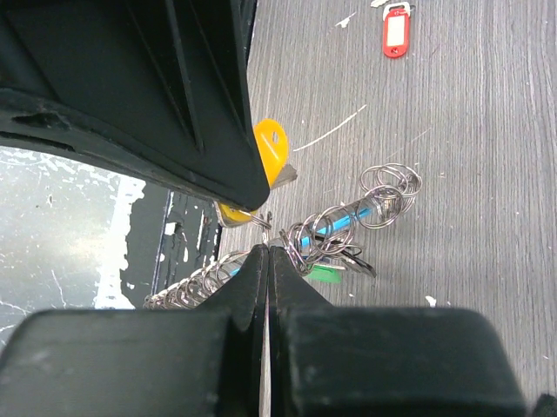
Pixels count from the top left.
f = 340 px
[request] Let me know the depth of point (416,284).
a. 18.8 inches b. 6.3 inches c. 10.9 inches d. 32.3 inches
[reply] c
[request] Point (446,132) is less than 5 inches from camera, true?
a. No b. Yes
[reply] a
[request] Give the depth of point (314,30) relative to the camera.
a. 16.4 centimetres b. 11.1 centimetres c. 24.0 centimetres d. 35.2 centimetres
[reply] d
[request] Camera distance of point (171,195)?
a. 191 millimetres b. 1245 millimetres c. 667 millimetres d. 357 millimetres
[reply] d
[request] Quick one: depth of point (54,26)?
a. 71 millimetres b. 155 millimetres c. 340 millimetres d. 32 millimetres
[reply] a
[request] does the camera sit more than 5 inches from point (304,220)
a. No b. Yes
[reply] b
